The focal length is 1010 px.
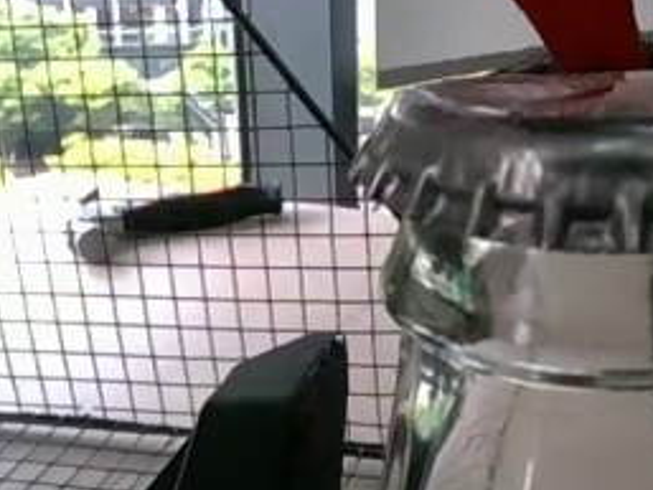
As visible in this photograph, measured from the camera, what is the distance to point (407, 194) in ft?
0.249

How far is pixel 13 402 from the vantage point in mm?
424

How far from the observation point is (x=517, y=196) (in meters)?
0.070

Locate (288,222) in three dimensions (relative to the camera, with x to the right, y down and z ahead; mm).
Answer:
(-23, -16, 690)

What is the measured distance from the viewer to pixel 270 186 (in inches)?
27.91

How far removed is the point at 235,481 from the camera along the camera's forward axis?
7.7 centimetres

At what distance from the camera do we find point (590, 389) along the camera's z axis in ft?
0.233

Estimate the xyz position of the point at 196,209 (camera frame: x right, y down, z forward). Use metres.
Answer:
(-0.083, -0.024, 0.683)

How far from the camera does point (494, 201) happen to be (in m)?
0.071

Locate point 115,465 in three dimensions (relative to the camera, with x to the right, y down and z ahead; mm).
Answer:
(-75, 80, 367)

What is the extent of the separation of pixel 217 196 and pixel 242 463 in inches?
24.29

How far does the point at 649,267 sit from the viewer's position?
0.221 feet

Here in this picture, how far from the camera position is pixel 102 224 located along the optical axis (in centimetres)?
68.7
